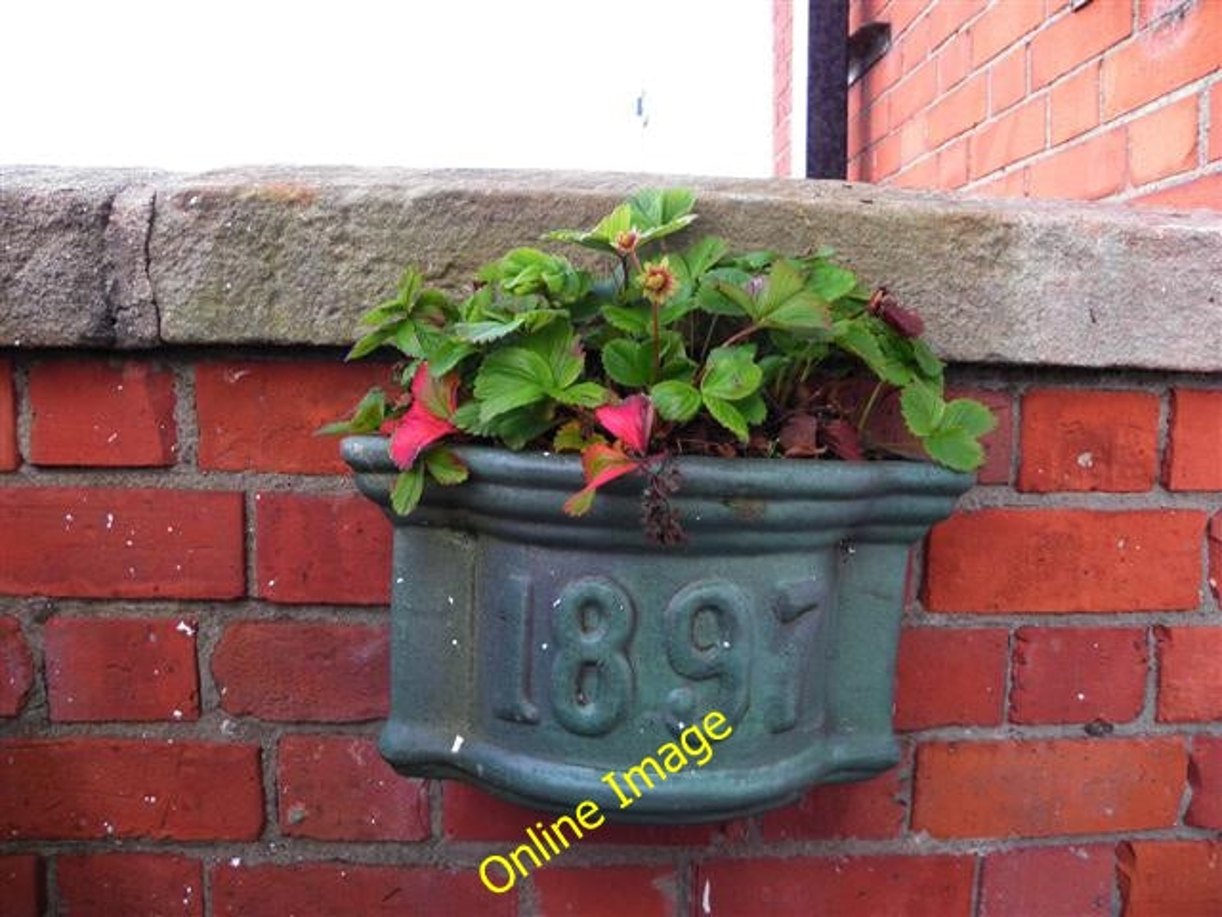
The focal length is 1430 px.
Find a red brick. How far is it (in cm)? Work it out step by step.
Pixel: (1066, 560)
Edge pixels: (927, 564), (1200, 558)
Apparent size = √((1200 − 927)² + (564 − 558)²) = 273 px
True size ≈ 24.4 cm
Distance = focal length × true size / apparent size = 1430 × 24.4 / 273 = 127.8 cm
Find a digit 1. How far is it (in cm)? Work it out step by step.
Pixel: (512, 652)
Edge pixels: (512, 574), (512, 721)
Apparent size = 721 − 574 = 147 px
True size ≈ 10.9 cm
Distance = focal length × true size / apparent size = 1430 × 10.9 / 147 = 106.0 cm
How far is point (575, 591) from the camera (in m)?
1.033
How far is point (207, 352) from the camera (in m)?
1.223
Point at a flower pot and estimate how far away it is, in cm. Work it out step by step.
Pixel: (648, 625)
Edge pixels: (396, 642), (900, 614)
Apparent size = √((900 − 396)² + (642 − 614)²) = 505 px
True size ≈ 37.0 cm
Distance = focal length × true size / apparent size = 1430 × 37.0 / 505 = 104.8 cm
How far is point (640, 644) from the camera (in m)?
1.028
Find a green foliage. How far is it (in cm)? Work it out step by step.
Pixel: (653, 350)
Edge pixels: (350, 356), (928, 350)
Apparent size = √((928 − 350)² + (356 − 350)²) = 578 px
True size ≈ 42.4 cm
Distance = focal length × true size / apparent size = 1430 × 42.4 / 578 = 104.9 cm
